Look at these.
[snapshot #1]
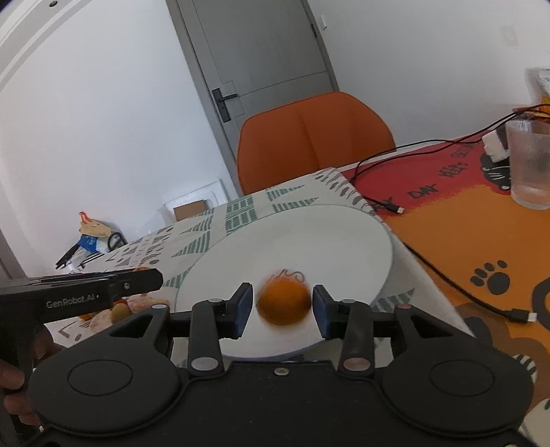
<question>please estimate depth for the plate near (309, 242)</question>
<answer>0.284 meters, roughly.</answer>
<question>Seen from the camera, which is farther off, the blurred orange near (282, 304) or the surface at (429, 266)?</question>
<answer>That's the surface at (429, 266).</answer>
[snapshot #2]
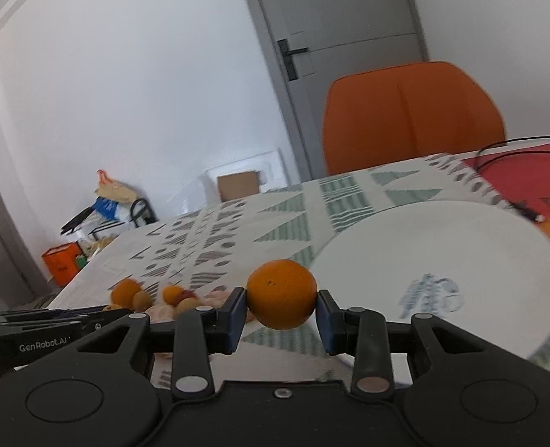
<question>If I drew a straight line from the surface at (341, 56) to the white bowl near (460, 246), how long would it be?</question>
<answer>~1.509 meters</answer>
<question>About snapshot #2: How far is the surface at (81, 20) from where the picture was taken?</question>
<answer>I'd estimate 1.395 meters.</answer>
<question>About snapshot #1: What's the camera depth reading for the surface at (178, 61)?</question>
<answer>Depth: 1.371 meters.</answer>
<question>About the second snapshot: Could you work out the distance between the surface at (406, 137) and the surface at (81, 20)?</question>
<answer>Best guess: 2.064 meters.</answer>
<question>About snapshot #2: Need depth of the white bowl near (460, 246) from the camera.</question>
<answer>Its depth is about 0.243 meters.</answer>
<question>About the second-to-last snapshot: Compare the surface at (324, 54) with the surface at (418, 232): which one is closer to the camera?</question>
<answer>The closer one is the surface at (418, 232).</answer>
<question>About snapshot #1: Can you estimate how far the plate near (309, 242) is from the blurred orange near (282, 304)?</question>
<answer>That's roughly 0.169 meters.</answer>
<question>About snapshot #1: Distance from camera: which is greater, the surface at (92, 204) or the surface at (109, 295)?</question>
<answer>The surface at (92, 204).</answer>
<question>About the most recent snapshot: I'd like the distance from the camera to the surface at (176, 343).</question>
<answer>That's 0.074 meters.</answer>
